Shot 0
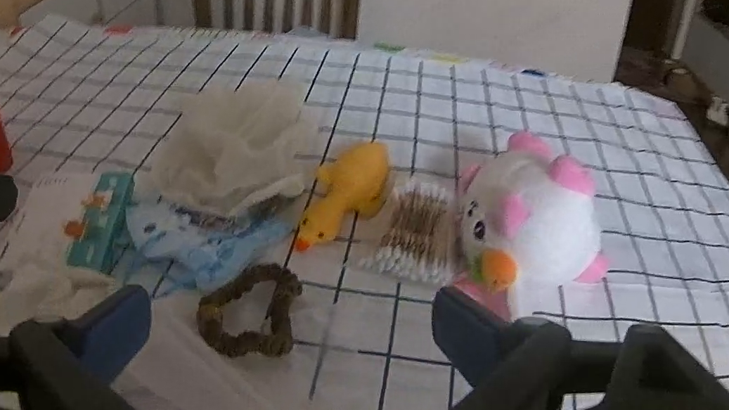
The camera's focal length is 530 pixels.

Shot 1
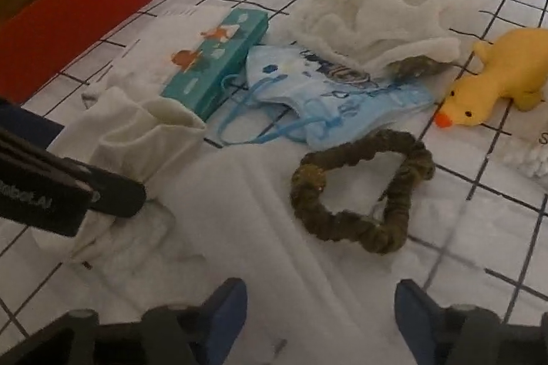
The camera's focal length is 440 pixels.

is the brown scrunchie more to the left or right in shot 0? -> Left.
